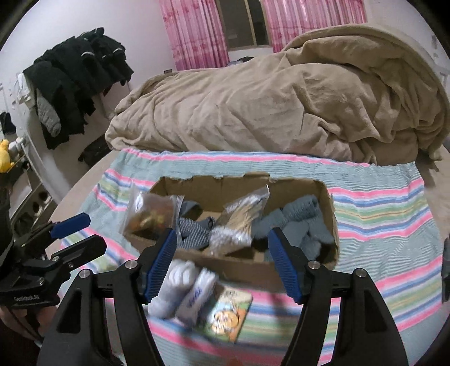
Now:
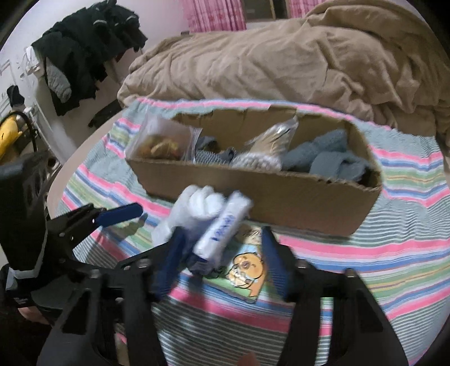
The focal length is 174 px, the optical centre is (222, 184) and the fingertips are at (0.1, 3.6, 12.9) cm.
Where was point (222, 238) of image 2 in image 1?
[195, 305]
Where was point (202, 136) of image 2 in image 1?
[185, 202]
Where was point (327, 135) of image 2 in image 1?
[297, 202]
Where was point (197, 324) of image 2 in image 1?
[189, 360]
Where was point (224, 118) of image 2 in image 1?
[203, 183]
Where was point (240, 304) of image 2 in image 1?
[222, 346]
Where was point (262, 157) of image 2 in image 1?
[234, 235]
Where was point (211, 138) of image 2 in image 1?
[193, 203]
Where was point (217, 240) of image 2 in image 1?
[192, 306]
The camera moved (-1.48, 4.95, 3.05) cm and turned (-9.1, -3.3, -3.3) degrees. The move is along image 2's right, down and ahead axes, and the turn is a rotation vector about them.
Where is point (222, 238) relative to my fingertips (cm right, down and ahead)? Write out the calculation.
Same point in image 1: (195, 305)
Lens distortion: too large to triangulate
Depth ≈ 11.0 cm
Right of the camera ≈ 0.0 cm
Down from the camera ≈ 3.6 cm
Offset = (right, down, depth) − fingertips = (0.0, 3.6, 11.0) − (0.1, 3.6, 12.9) = (-0.1, 0.0, -1.9) cm
Between the fingers? yes
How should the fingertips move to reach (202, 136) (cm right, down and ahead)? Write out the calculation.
Same point in image 1: (185, 202)
Lens distortion: small
Corrected for the turn = (185, 202) rotated by (9.1, 3.3, 3.3) degrees = (195, 172)
Disparity in y = 172 − 136 = 36 px
Pixels from centre = 172 − 184 = -12 px
Depth = (focal length × move down − pixels from centre × move ahead) ÷ disparity = (174 × 4.95 − (-12) × 3.05) ÷ 36 = (861.3 − (-36.6)) ÷ 36 = 897.9 ÷ 36 = 24.9 cm
Right of the camera ≈ -3.0 cm
Down from the camera ≈ -7.0 cm
Offset = (right, down, depth) − fingertips = (-3.0, -7.0, 24.9) − (0.1, 3.6, 12.9) = (-3.1, -10.6, 12.0) cm
Between the fingers? no
